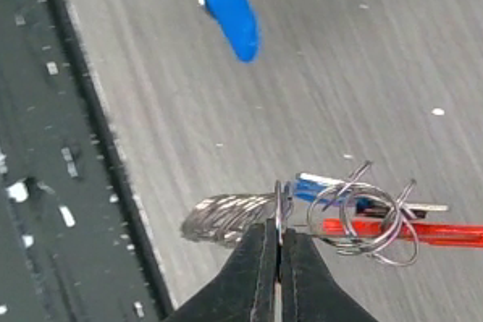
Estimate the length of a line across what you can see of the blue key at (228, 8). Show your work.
True size ≈ 1.5 cm
Edges: (212, 17), (246, 0)
Size in pixels = √((246 − 212)² + (17 − 0)²) = 38 px
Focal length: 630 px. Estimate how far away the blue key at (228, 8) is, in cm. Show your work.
Depth = focal length × true size / size in pixels = 630 × 1.5 / 38 = 24.9 cm
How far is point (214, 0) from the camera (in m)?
0.229
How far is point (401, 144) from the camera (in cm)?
38.4
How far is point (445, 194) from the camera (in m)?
0.380
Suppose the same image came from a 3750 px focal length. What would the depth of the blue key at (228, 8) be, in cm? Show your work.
Depth = focal length × true size / size in pixels = 3750 × 1.5 / 38 = 148.0 cm
